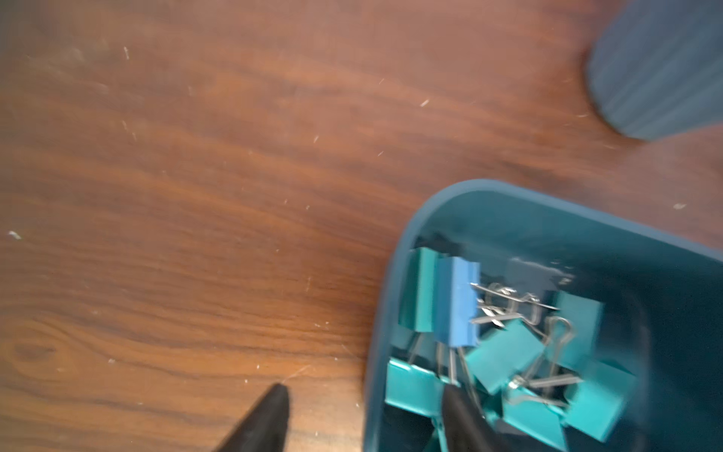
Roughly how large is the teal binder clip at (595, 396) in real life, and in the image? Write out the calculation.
Physical size ≈ 4.7 cm
Edge pixels: (580, 430), (611, 365)
Size in pixels = √((611 − 580)² + (430 − 365)²) = 72 px
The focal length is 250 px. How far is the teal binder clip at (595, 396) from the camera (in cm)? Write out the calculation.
Depth = focal length × physical size ÷ size in pixels = 250 × 4.7 ÷ 72 = 16.3 cm
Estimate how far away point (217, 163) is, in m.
0.169
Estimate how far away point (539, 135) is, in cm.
21.8
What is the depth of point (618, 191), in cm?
22.6
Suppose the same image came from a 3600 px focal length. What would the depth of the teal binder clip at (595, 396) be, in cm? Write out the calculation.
Depth = focal length × physical size ÷ size in pixels = 3600 × 4.7 ÷ 72 = 235.0 cm
